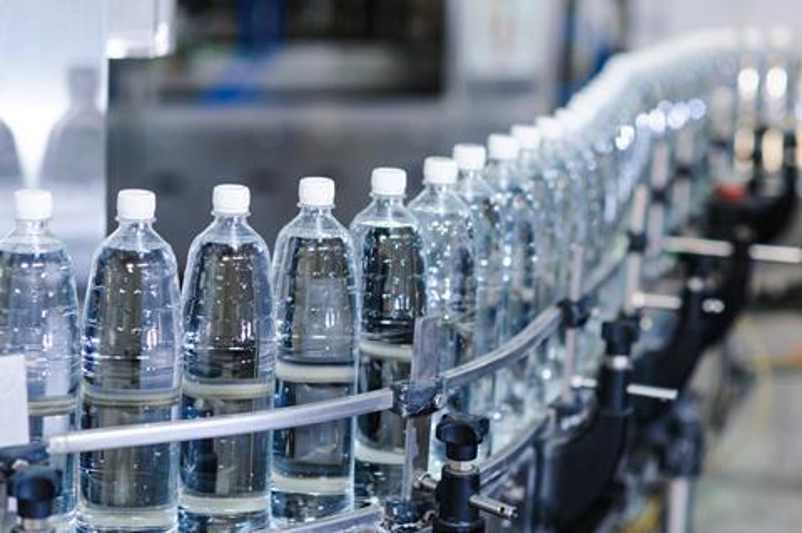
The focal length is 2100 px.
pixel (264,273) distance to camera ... 1.75 m.
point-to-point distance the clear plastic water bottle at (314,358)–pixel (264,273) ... 0.09 m.
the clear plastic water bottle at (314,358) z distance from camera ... 1.78 m.
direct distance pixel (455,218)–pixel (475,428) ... 0.35 m.
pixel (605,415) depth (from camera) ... 2.17 m.
